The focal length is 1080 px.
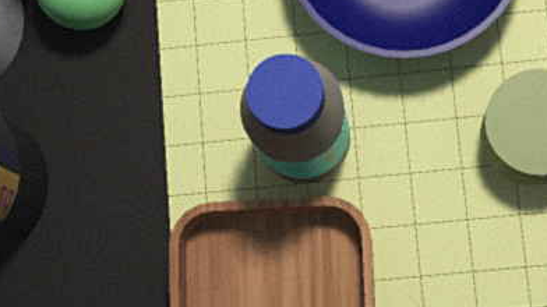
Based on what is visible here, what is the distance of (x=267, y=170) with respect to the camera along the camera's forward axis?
1.669 feet

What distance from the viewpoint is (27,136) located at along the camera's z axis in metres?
0.514

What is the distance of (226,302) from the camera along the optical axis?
0.496 meters

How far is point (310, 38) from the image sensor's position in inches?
20.41
